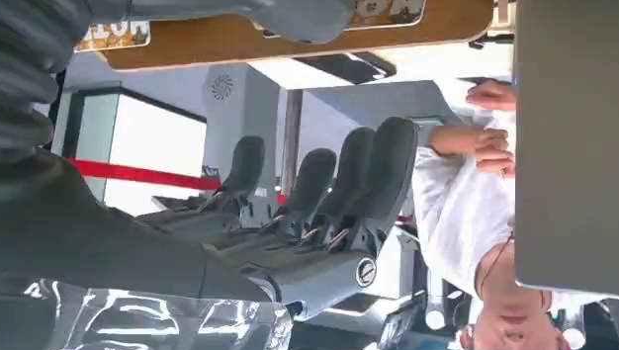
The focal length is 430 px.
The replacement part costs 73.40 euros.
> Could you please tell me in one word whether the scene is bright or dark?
Bright
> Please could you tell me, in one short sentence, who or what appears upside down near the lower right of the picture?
It is a person wearing a white top.
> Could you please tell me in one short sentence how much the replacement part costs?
The replacement part costs 73.40 euros.
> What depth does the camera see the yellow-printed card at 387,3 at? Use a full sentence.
The distance from the camera to the yellow-printed card at 387,3 is 131 millimeters.
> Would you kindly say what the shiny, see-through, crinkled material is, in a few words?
Clear plastic sheet or film
